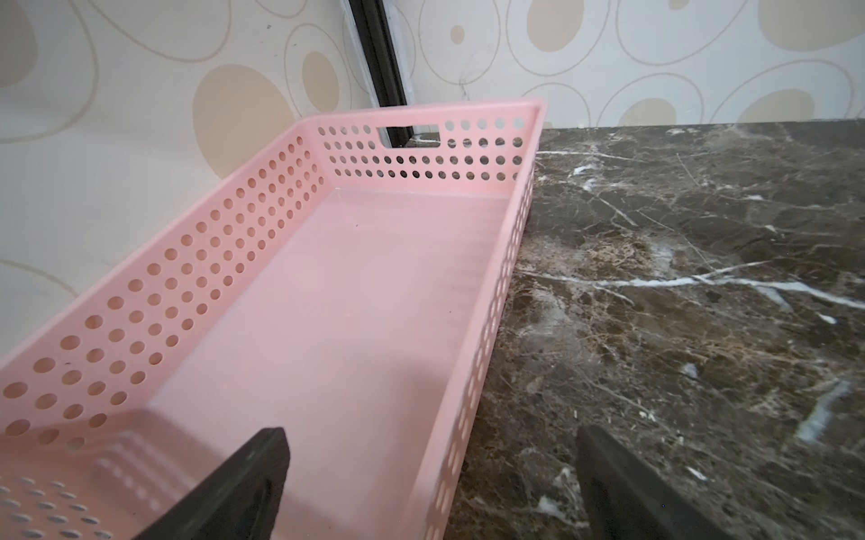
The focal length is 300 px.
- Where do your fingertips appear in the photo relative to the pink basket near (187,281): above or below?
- Below.
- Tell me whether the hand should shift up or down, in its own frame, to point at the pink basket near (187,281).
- Down.
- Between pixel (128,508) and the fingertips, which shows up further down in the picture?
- Pixel (128,508).
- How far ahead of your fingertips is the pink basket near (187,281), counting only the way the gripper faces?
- 5.5 inches.
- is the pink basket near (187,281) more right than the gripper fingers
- Nope.
